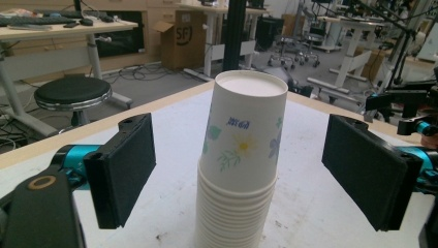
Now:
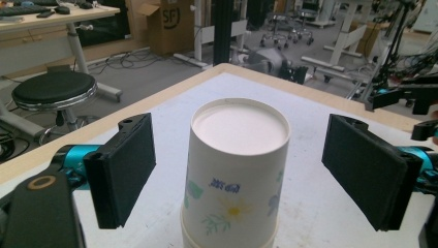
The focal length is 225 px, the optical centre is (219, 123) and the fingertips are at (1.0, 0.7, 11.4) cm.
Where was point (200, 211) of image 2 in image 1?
[217, 150]
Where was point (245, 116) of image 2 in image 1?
[254, 84]
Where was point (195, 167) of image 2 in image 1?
[216, 114]
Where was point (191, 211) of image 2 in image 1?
[209, 153]
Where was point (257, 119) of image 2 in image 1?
[263, 86]
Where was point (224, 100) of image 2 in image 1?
[239, 72]
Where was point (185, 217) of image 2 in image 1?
[202, 164]
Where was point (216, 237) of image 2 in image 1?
[228, 172]
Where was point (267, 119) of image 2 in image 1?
[270, 85]
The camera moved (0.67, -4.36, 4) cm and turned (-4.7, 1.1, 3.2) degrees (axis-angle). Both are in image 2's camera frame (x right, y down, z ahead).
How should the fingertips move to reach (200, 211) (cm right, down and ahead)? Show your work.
In image 1: (217, 150)
Lens distortion: small
With the camera's turn undone = (217, 150) rotated by (4.7, -1.1, -3.2) degrees = (214, 132)
Disparity in y = 132 - 211 = -79 px
Pixels from centre = 132 - 123 = 9 px
Depth = (focal length * move down - pixels from centre * move ahead) / disparity = (225 * (-4.36) - 9 * 4) / (-79) = (-981 - 36) / (-79) = -1017 / (-79) = 12.9 cm
Right of the camera = (x - centre x) * depth / focal length = (200 - 219) * 12.9 / 225 = -1.1 cm
Down from the camera = (y - centre y) * depth / focal length = (211 - 123) * 12.9 / 225 = 5.0 cm
Offset = (right, down, depth) - fingertips = (-1.1, 5.0, 12.9) - (1.0, 0.7, 11.4) = (-2.1, 4.3, 1.5) cm
If I closed now, would that point be between the fingertips? no
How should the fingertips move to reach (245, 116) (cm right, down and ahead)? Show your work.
In image 1: (254, 84)
Lens distortion: small
With the camera's turn undone = (254, 84) rotated by (4.7, -1.1, -3.2) degrees = (247, 63)
Disparity in y = 63 - 116 = -53 px
Pixels from centre = 63 - 123 = -60 px
Depth = (focal length * move down - pixels from centre * move ahead) / disparity = (225 * (-4.36) - (-60) * 4) / (-53) = (-981 - (-240)) / (-53) = -741 / (-53) = 14.0 cm
Right of the camera = (x - centre x) * depth / focal length = (245 - 219) * 14.0 / 225 = 1.6 cm
Down from the camera = (y - centre y) * depth / focal length = (116 - 123) * 14.0 / 225 = -0.4 cm
Offset = (right, down, depth) - fingertips = (1.6, -0.4, 14.0) - (1.0, 0.7, 11.4) = (0.6, -1.1, 2.6) cm
If I closed now, would that point be between the fingertips? no
